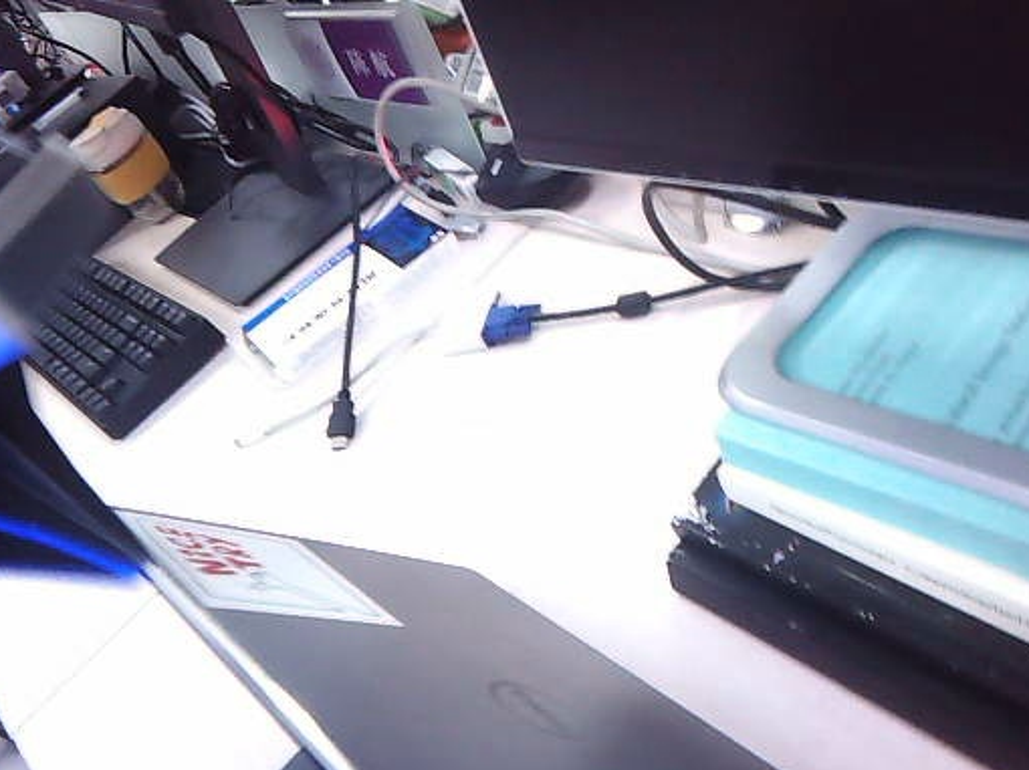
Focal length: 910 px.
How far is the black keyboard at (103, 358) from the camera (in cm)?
85.1
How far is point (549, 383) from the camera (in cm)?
62.1
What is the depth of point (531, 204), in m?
0.757
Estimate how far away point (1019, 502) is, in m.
0.325
